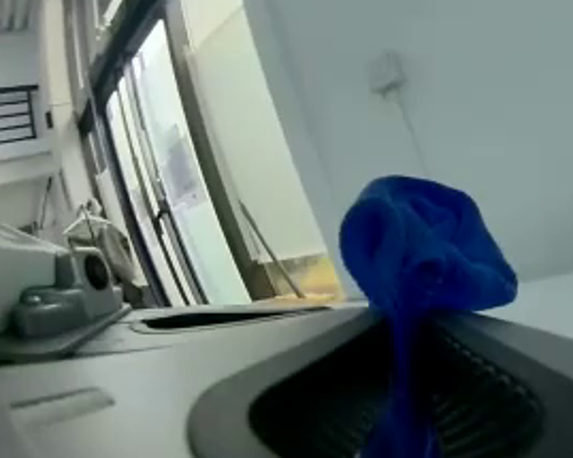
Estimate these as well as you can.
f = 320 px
camera to the spot at pixel (490, 52) distance pls
(1) 0.5 metres
(2) 0.9 metres
(3) 0.3 metres
(4) 1.5 metres
1
I'd like the distance from the camera to the spot at pixel (192, 84).
(1) 1.8 metres
(2) 3.9 metres
(3) 8.4 metres
1
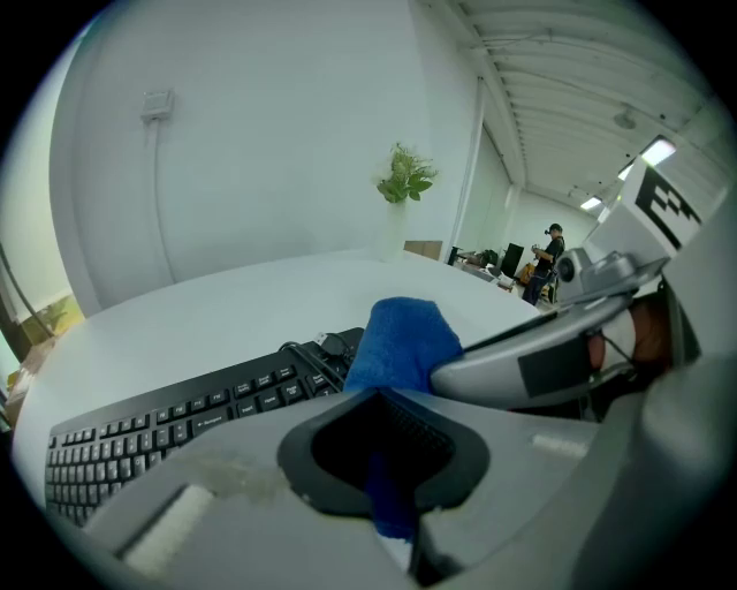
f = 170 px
camera to the spot at pixel (373, 244) distance pls
(1) 0.9 metres
(2) 2.9 metres
(3) 0.5 metres
(4) 1.6 metres
1
I'd like the distance from the camera to the spot at pixel (370, 151).
(1) 0.6 metres
(2) 0.4 metres
1
